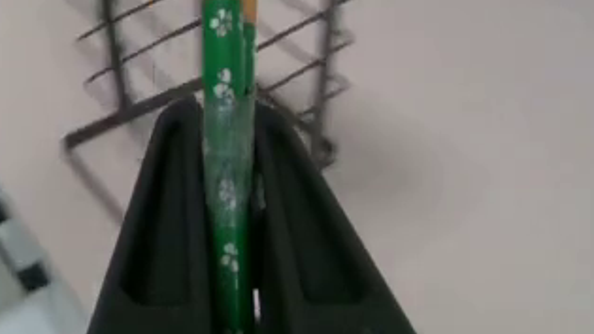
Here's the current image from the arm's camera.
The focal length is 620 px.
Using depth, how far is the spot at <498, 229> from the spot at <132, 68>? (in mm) 296 millimetres
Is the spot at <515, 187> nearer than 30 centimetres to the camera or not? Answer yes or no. no
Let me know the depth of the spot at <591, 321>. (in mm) 389 millimetres
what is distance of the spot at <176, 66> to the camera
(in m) 0.503 metres
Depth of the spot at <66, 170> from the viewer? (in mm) 405 millimetres
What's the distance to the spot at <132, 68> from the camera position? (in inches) 19.4 inches
